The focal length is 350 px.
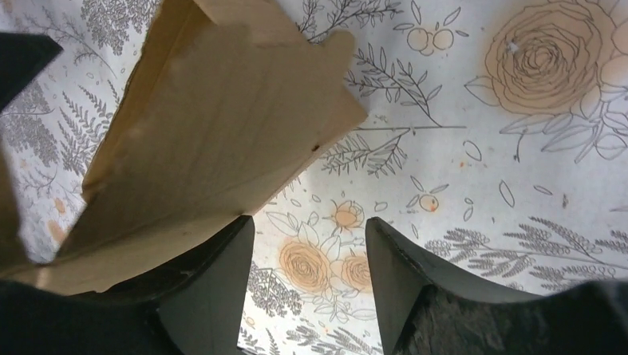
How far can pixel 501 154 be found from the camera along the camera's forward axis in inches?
5.89

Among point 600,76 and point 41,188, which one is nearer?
point 600,76

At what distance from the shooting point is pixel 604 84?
12.5 cm

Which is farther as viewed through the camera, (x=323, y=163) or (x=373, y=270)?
(x=323, y=163)

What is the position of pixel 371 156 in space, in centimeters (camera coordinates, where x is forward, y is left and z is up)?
(18.0, -3.0, 1.1)

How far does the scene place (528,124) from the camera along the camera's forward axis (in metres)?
0.141

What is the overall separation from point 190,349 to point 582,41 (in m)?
0.159

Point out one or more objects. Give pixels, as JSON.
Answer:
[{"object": "box", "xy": [225, 124]}]

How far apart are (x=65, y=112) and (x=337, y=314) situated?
294 millimetres

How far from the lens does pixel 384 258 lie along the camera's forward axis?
0.114m

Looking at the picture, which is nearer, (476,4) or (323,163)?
(476,4)

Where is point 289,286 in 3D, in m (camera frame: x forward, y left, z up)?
(0.245, 0.018, -0.078)

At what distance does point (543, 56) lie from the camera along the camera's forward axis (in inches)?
5.16

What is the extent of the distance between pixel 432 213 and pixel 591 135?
7.2 centimetres

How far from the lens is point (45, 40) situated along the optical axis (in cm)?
21.0

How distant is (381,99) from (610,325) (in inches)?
5.66

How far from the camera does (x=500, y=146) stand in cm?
14.9

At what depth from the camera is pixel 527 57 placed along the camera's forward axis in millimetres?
133
